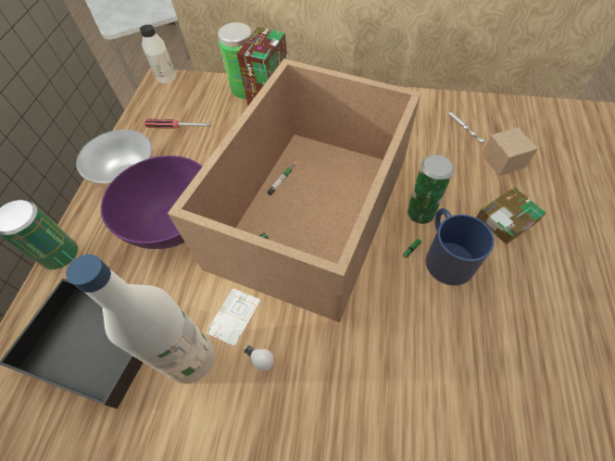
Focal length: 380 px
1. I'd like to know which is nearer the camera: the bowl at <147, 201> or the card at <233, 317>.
the card
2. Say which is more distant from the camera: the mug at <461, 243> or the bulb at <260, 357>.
the mug
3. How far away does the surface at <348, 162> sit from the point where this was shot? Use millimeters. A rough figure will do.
Roughly 800 mm.
